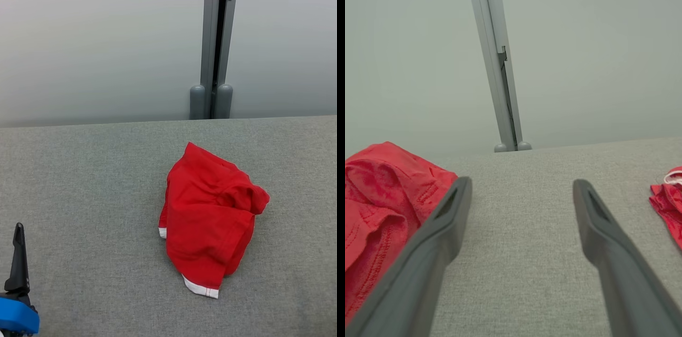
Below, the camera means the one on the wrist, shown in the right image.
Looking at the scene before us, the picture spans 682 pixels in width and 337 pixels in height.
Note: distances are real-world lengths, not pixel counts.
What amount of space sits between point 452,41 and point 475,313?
613 millimetres

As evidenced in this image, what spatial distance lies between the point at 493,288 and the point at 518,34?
22.37 inches

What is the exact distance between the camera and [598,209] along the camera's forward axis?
0.293 feet

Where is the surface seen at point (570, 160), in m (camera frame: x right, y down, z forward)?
(0.088, -0.014, 0.396)

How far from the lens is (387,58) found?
2.210 feet

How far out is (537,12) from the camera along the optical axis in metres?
0.575

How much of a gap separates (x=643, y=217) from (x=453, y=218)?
0.779 feet

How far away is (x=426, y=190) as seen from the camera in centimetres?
22.0

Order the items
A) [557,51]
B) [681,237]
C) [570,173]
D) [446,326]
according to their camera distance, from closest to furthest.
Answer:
[446,326] < [681,237] < [570,173] < [557,51]

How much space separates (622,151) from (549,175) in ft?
0.423

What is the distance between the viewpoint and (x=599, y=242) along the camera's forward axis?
0.255 ft

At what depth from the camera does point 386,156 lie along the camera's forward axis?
21.2 centimetres

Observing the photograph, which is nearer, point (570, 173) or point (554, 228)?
point (554, 228)

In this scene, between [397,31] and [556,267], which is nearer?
[556,267]

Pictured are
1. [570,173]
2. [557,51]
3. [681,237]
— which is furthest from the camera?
[557,51]

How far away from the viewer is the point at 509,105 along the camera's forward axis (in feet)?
2.349

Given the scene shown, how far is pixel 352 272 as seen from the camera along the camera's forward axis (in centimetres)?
19.2

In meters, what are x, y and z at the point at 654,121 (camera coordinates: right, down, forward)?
(0.373, -0.124, 0.662)

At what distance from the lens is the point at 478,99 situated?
0.702 meters

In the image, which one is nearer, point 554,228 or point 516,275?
point 516,275

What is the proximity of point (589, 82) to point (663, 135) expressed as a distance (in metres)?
0.253

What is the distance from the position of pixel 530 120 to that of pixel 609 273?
66.1 centimetres

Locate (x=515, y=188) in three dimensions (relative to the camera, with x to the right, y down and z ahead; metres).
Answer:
(0.003, 0.026, 0.339)
